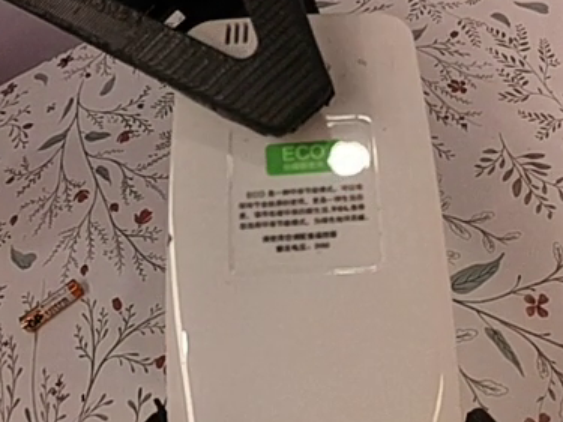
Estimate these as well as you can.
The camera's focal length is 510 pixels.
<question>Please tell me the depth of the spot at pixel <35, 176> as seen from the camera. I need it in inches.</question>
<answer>14.0 inches</answer>
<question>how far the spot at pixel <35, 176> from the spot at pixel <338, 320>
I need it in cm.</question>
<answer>33.1 centimeters</answer>
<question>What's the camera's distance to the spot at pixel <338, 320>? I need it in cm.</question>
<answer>9.3 centimeters</answer>
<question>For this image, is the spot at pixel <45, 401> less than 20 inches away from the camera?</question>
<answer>yes</answer>
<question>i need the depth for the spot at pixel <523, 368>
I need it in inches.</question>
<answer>8.4 inches</answer>
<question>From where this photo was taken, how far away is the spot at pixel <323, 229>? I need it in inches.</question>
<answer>3.9 inches</answer>
